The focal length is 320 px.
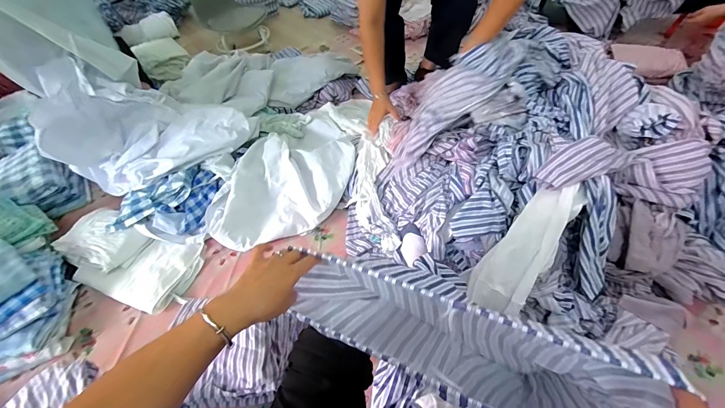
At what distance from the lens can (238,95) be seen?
1453mm

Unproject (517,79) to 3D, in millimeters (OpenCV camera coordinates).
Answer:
(445, -357, 905)

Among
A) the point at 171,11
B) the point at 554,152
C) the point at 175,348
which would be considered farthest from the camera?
the point at 171,11

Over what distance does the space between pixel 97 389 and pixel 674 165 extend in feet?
4.06

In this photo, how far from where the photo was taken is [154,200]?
1070 mm

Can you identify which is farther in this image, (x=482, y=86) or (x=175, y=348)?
(x=482, y=86)

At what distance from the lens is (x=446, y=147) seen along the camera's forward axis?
988mm

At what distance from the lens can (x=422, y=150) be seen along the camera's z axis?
970 millimetres

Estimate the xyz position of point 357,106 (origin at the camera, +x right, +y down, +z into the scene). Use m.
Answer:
(-0.024, -0.469, 1.512)

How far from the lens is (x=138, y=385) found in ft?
1.01

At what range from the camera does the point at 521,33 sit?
3.669 feet

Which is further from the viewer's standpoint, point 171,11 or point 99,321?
point 171,11

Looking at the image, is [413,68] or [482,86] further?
[413,68]

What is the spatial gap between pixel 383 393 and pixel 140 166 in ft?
3.71

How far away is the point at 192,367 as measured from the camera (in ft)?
1.11

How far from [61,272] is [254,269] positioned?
39.88 inches

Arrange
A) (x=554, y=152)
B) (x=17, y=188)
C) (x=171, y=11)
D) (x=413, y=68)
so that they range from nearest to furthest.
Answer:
(x=554, y=152) < (x=17, y=188) < (x=413, y=68) < (x=171, y=11)

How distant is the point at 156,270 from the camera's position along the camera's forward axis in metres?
1.00

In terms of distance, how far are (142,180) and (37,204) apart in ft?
1.55

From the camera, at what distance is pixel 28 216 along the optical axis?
1.09 metres

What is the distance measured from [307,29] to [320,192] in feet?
5.17

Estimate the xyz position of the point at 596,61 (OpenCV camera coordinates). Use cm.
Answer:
(72.0, -43.9, 97.1)

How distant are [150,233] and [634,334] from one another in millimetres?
1405
